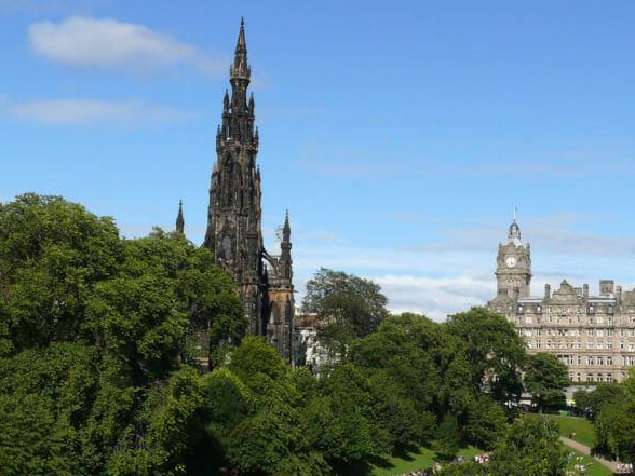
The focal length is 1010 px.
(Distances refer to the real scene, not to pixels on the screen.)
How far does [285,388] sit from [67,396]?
23358 millimetres

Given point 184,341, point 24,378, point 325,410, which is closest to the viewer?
point 24,378

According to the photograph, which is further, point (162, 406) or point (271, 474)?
point (271, 474)

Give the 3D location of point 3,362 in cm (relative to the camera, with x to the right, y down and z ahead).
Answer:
(-1705, 683, 5645)

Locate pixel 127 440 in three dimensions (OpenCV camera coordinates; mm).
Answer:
(-10407, 11202, 56121)

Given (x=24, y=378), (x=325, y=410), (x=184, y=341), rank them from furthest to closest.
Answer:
(x=325, y=410) → (x=184, y=341) → (x=24, y=378)

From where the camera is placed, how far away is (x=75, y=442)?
5288 centimetres

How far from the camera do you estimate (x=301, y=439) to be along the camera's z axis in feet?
232

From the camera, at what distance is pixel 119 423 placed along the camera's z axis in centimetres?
5647

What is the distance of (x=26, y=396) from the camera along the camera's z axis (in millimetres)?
52885

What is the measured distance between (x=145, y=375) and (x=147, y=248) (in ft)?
59.1

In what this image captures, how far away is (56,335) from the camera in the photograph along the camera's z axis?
60.5 metres

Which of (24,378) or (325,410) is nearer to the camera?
(24,378)

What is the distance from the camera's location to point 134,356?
6163 cm

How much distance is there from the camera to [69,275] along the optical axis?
59.9 m

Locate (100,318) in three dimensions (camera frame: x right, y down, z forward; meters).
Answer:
(-12.30, 4.66, 58.70)

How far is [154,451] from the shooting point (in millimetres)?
56242

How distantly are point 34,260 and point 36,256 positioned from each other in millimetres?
879

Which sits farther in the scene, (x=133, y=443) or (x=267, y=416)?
(x=267, y=416)

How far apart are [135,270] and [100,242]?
8.75 feet

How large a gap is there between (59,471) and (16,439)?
2.56m

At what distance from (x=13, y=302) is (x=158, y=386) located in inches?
367

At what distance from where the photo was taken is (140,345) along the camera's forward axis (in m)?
59.8
